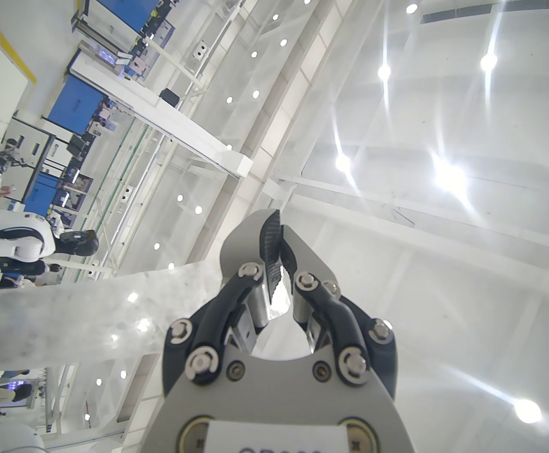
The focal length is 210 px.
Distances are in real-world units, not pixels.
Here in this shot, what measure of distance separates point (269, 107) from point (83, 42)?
5784 millimetres

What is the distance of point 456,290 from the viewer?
508.3cm

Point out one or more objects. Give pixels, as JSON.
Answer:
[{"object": "tape", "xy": [85, 309]}]

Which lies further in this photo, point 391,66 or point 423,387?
point 391,66

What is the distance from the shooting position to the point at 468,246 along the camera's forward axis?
510.1 centimetres

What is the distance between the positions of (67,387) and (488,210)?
17148 mm

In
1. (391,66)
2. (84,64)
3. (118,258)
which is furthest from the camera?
(118,258)

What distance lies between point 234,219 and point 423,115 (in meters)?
7.304

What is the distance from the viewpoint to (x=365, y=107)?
7324mm

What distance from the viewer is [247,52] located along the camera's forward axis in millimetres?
9108

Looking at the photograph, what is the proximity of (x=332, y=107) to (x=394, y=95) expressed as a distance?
219.7cm

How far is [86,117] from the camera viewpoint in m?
5.305

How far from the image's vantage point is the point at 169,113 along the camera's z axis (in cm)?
590.5

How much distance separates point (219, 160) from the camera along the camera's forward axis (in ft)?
24.247

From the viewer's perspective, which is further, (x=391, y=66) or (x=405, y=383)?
(x=391, y=66)

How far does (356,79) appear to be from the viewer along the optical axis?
769.3 cm

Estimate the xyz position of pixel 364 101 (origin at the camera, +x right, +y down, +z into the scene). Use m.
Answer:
(3.103, -4.623, 7.380)

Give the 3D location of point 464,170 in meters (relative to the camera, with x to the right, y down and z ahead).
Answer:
(5.064, -1.551, 5.372)
